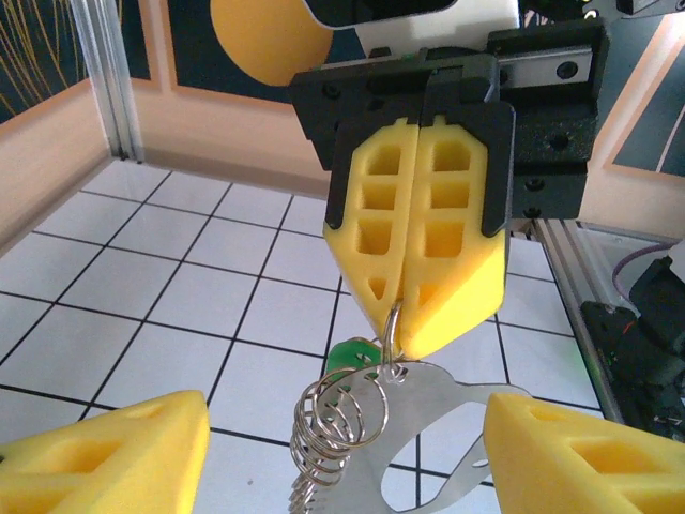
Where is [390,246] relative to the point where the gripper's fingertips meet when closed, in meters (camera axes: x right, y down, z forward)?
(0.012, -0.038, 0.022)

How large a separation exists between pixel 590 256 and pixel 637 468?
67.9 cm

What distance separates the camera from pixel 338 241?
0.122m

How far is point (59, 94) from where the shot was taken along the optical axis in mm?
590

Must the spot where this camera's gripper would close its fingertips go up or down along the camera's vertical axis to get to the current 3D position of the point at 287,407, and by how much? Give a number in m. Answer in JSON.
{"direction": "down", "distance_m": 0.107}

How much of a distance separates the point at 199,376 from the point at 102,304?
149 millimetres

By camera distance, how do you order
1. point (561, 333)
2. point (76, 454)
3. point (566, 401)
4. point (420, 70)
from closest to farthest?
point (76, 454), point (420, 70), point (566, 401), point (561, 333)

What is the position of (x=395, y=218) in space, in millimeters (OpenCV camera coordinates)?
(15, -11, 118)

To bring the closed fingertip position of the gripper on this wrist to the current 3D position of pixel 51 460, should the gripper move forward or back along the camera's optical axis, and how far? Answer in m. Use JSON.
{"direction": "back", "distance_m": 0.028}

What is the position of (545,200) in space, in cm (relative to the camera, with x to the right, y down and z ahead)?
(7.8, -2.2, 15.9)

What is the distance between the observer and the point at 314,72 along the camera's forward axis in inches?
5.95

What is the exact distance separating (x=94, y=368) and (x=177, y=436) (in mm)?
395

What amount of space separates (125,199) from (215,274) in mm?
209

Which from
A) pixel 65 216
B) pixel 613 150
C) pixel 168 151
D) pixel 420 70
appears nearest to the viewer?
pixel 420 70

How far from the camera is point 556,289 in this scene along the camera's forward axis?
0.588 meters

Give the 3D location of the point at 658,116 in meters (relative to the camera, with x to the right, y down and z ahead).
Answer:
(0.461, -0.207, 0.607)

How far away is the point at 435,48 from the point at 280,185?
0.642 metres

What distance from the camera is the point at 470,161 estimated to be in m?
0.118

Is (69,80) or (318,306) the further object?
(69,80)

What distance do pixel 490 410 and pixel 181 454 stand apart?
0.065m

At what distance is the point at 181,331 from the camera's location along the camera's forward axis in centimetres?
45.2

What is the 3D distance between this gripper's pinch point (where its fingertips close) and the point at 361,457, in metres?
0.046

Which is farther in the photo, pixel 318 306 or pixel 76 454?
pixel 318 306

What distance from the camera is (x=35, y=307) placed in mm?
449

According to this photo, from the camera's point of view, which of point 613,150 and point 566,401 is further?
point 613,150

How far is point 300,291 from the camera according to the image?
1.701 feet

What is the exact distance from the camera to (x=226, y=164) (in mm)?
752
